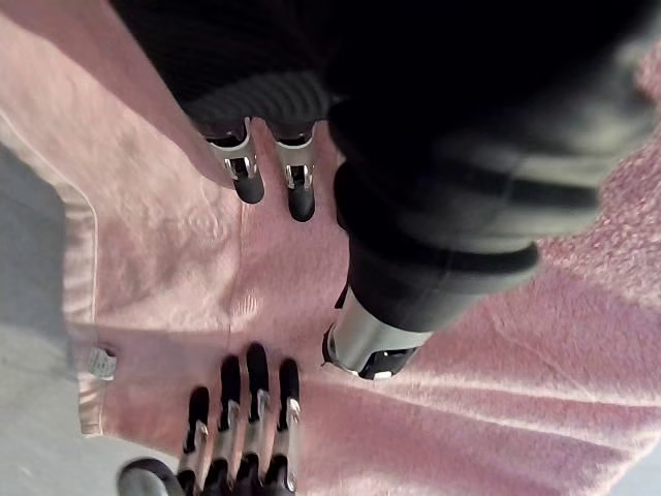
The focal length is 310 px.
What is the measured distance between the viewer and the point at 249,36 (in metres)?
0.061

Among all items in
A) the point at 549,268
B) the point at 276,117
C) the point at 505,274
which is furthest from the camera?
the point at 549,268

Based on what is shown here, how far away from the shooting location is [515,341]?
0.534 feet

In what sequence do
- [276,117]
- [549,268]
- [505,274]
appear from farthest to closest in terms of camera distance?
[549,268] > [276,117] > [505,274]

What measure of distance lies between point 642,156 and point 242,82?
154mm

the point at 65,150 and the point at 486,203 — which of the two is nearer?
the point at 486,203

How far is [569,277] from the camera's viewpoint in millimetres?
153

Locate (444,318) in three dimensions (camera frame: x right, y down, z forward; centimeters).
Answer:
(2.7, 1.5, 8.1)

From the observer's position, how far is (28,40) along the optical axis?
146mm

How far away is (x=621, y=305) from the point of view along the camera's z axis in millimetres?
149

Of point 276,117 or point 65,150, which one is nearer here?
point 276,117

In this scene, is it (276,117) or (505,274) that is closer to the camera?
(505,274)

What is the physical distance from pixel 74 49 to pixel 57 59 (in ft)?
0.041

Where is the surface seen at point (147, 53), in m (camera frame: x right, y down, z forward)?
(-0.047, -0.051, 0.077)

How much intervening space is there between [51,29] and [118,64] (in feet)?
0.101

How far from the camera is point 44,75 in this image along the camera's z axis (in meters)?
0.158

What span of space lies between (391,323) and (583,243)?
4.43 inches

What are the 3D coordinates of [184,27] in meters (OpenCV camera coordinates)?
(-0.031, -0.046, 0.062)

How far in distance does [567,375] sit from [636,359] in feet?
0.098

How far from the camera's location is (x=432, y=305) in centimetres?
7.3

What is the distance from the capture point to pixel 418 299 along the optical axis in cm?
7.1

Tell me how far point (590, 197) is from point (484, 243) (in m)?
0.023

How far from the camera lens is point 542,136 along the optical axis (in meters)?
0.047
